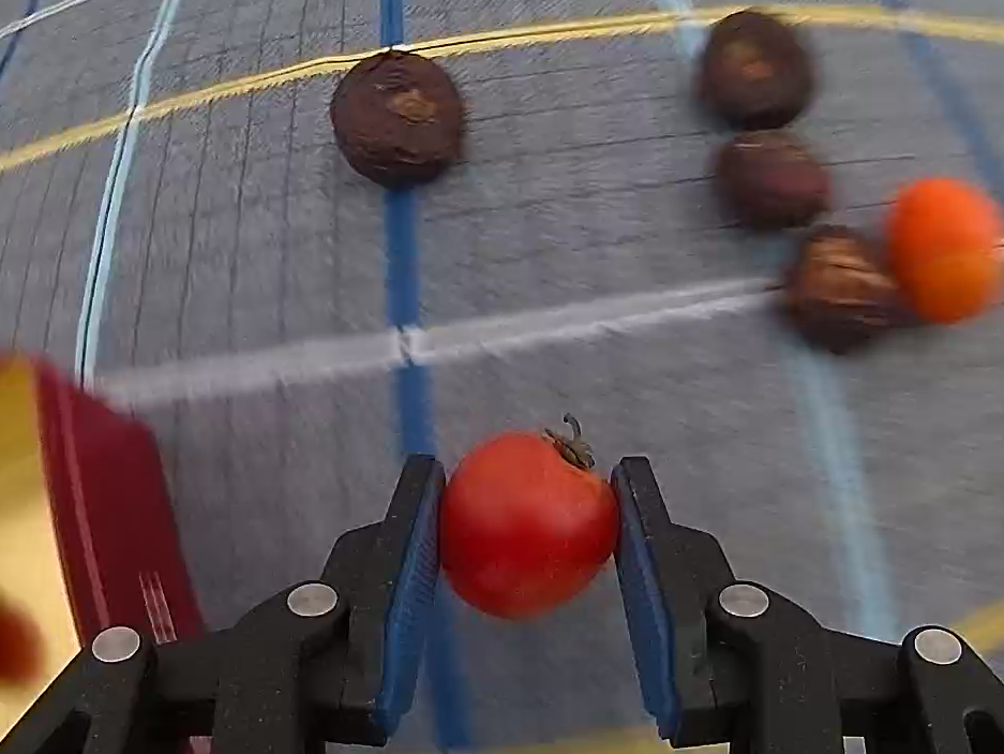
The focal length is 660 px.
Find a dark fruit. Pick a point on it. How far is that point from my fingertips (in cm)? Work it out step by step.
Where the fingertips would meet: pixel (522, 475), depth ≈ 13.1 cm
Dark fruit: pixel (392, 106), depth ≈ 17.1 cm
Ahead = object depth − fingertip depth = 17.1 − 13.1 = 4.0 cm
Right of the fingertips ≈ -3.5 cm
Down from the fingertips ≈ -8.8 cm
Straight-line distance = √(ahead² + right² + down²) = √(4.0² + (-3.5)² + (-8.8)²) = 10.3 cm
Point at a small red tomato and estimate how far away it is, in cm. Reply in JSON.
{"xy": [529, 517], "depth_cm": 10.1}
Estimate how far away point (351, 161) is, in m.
0.176
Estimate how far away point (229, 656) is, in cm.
6.4
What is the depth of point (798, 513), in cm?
14.4
